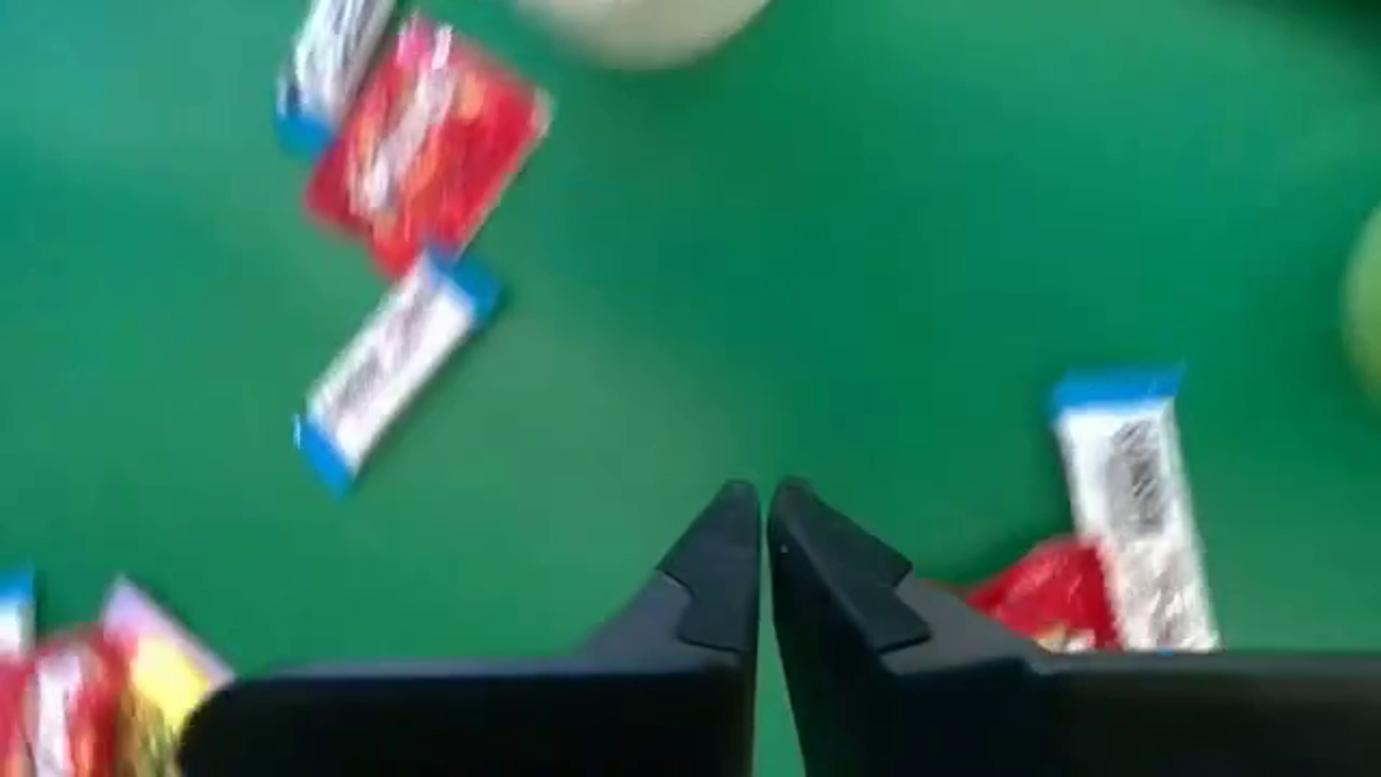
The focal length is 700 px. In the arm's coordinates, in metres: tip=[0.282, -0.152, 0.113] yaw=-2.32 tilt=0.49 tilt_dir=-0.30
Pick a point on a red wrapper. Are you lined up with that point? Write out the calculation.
Red wrapper: pixel (74, 689)
Spot straight below the gripper: (818, 475)
Offset right in the image: about -0.269 m
Offset up in the image: about -0.082 m
Image right, in the arm's axes = (cos(yaw), sin(yaw)) = (cos(-2.32), sin(-2.32)) = (-0.681, -0.732)
Image up, in the arm's axes = (-sin(yaw), cos(yaw)) = (0.732, -0.681)
Move = offset right * image right + offset up * image up = -0.269 * (-0.681, -0.732) + (-0.082) * (0.732, -0.681) = (0.123, 0.253) m
Goal = tip + move = (0.282, -0.152) + (0.123, 0.253) = (0.405, 0.101) m
Distance to move = sqrt(0.123^2 + 0.253^2) = 0.281 m
Lined up (within 0.02 m)? 0.281 >= 0.02, so no
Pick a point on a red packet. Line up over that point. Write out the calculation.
Red packet: pixel (447, 119)
Spot straight below the gripper: (818, 475)
Offset right in the image: about -0.131 m
Offset up in the image: about 0.126 m
Image right, in the arm's axes = (cos(yaw), sin(yaw)) = (cos(-2.32), sin(-2.32)) = (-0.681, -0.732)
Image up, in the arm's axes = (-sin(yaw), cos(yaw)) = (0.732, -0.681)
Move = offset right * image right + offset up * image up = -0.131 * (-0.681, -0.732) + 0.126 * (0.732, -0.681) = (0.181, 0.010) m
Goal = tip + move = (0.282, -0.152) + (0.181, 0.010) = (0.463, -0.142) m
Distance to move = sqrt(0.181^2 + 0.010^2) = 0.181 m
Already lined up (within 0.02 m)? 0.181 >= 0.02, so no
